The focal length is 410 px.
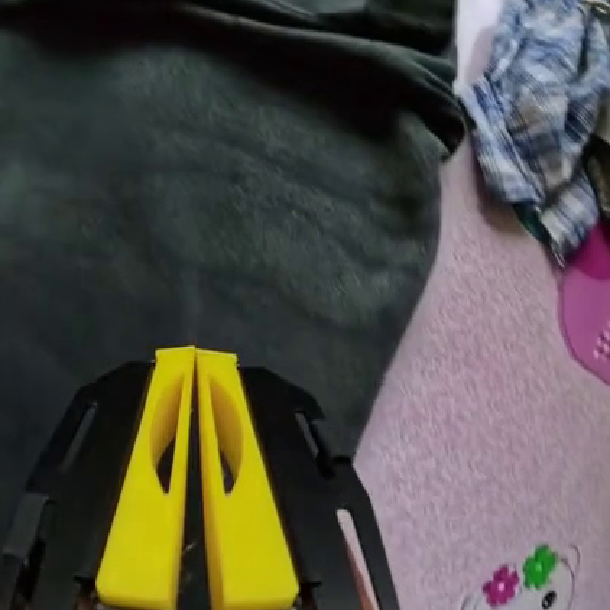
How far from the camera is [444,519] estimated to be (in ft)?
0.831

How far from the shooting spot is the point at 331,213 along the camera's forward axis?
0.857ft

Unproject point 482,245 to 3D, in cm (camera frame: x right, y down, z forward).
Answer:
(13.3, -4.5, 29.5)

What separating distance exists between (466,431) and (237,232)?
0.202 m

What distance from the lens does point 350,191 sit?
265 mm

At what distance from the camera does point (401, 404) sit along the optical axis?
261mm

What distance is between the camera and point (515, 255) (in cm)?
30.1

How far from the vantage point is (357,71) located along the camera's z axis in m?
0.267

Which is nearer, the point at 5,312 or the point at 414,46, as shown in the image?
the point at 5,312

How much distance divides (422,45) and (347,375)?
253 millimetres

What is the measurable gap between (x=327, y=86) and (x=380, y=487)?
0.273 meters

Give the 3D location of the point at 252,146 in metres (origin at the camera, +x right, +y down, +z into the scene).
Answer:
(-0.031, -0.105, 0.259)

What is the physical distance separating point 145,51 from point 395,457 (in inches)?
13.12

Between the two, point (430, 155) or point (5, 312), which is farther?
point (430, 155)

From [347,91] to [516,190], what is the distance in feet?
0.465

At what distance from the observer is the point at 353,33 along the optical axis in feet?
0.912

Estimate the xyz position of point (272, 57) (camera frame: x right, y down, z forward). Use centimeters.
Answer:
(-1.4, -18.0, 26.9)

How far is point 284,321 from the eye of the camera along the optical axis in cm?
24.2

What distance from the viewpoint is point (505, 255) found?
0.979 feet

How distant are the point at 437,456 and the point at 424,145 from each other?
8.03 inches
